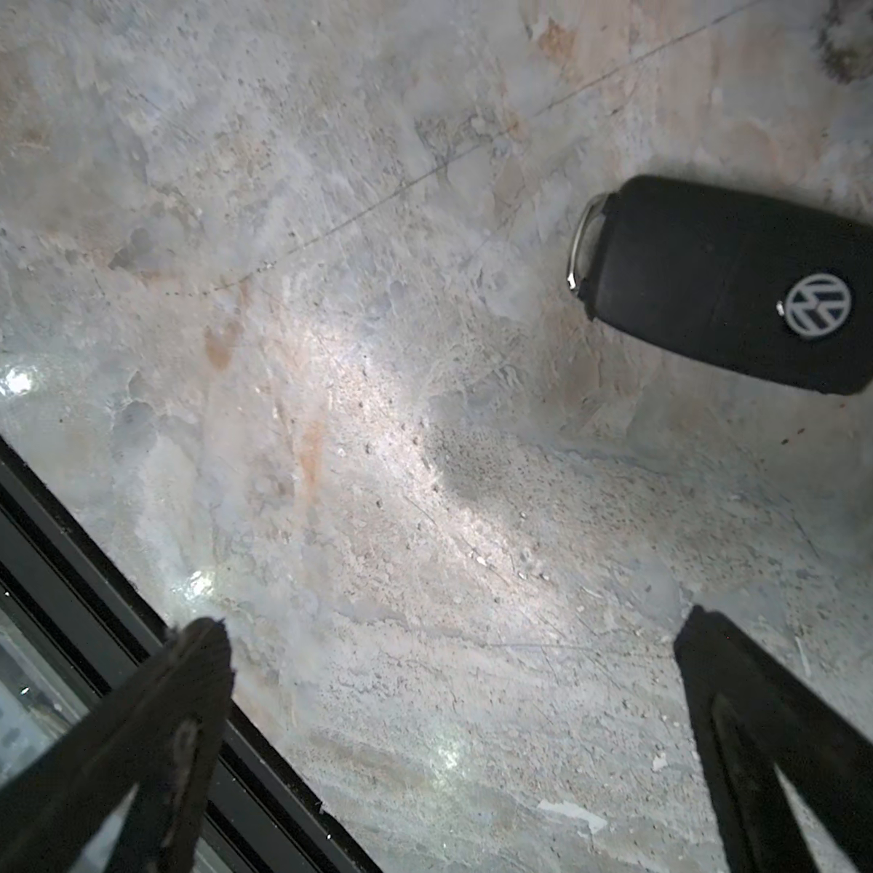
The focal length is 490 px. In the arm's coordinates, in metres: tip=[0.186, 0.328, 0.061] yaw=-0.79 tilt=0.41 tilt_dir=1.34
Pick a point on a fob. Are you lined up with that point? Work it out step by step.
Fob: pixel (753, 283)
Where the gripper would land: (486, 587)
Offset right in the picture ≈ 0.060 m
Offset up in the picture ≈ 0.081 m
Picture right, in the arm's axes = (cos(yaw), sin(yaw)) = (cos(-0.79), sin(-0.79)) = (0.704, -0.710)
Picture up, in the arm's axes = (-sin(yaw), cos(yaw)) = (0.710, 0.704)
Move = offset right × picture right + offset up × picture up = 0.060 × (0.704, -0.710) + 0.081 × (0.710, 0.704) = (0.100, 0.014) m
New position = tip + move = (0.186, 0.328) + (0.100, 0.014) = (0.286, 0.342) m
Distance to move = √(0.100² + 0.014²) = 0.101 m
Lined up (within 0.02 m)? 0.101 ≥ 0.02, so no
